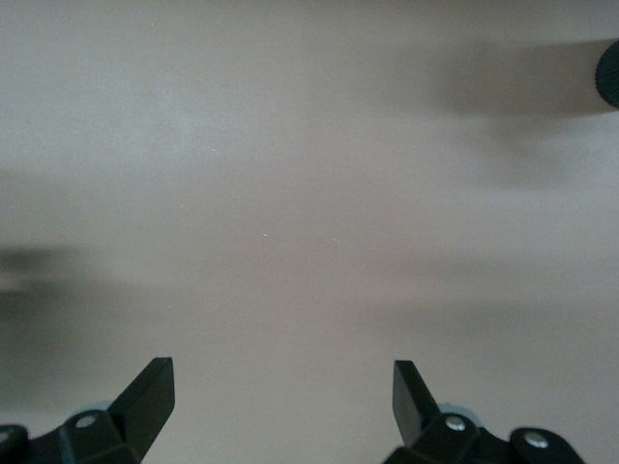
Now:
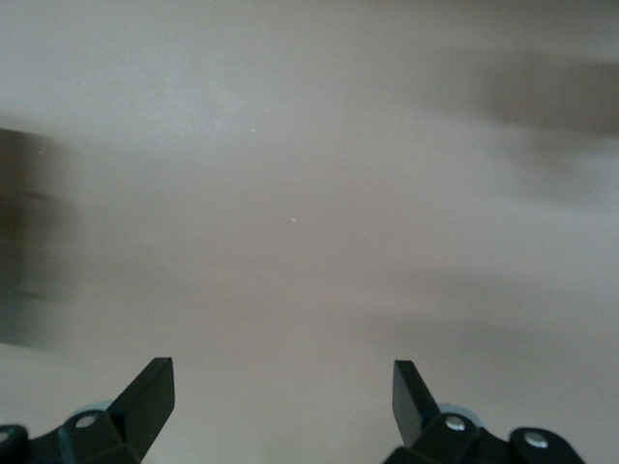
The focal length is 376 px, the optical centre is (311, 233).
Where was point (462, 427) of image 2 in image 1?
on the gripper
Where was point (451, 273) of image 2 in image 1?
[430, 269]
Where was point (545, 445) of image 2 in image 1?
on the gripper
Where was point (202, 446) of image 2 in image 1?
out of view
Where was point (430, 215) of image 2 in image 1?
[402, 214]
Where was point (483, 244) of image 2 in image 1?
[457, 236]
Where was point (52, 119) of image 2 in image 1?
[6, 161]
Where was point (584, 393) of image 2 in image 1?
[577, 373]
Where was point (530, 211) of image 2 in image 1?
[500, 198]
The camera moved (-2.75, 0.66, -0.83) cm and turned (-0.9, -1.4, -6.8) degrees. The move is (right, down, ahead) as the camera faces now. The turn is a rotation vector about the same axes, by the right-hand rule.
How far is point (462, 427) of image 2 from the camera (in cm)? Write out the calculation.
Same point in image 1: it moves with the camera, so can't triangulate
Depth ≈ 10.2 cm
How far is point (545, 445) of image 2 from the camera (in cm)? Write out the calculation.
Same point in image 1: it moves with the camera, so can't triangulate
Depth ≈ 9.3 cm
